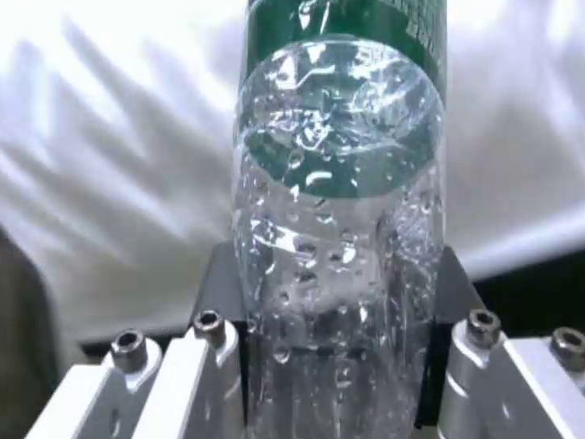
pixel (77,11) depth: 34.4 centimetres.
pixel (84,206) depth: 38.2 centimetres.
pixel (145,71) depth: 33.9 centimetres.
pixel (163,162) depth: 35.5 centimetres.
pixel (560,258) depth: 33.2 centimetres.
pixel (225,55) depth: 32.5 centimetres.
